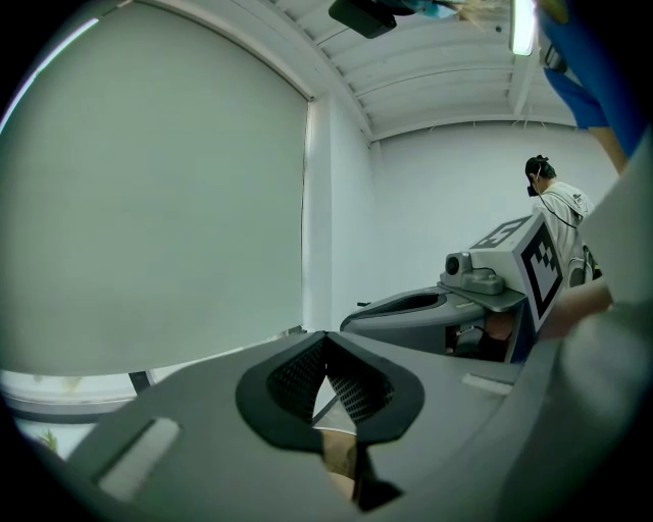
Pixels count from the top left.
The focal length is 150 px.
Give me the range from the camera to the spot at (310, 159). Report lengths in mm. Answer: roughly 1145 mm
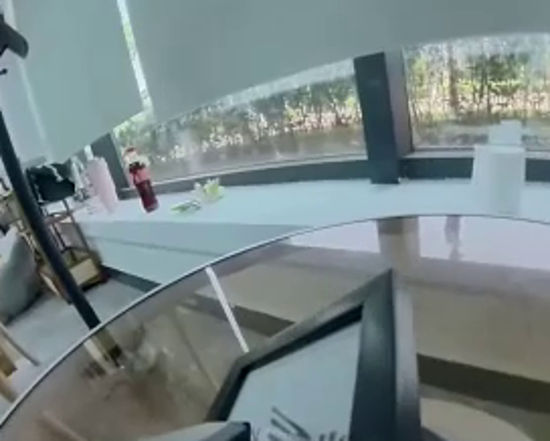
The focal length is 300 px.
Give me the range from the camera to the spot at (346, 179). Report lengths in mm. Answer: roughly 895 mm
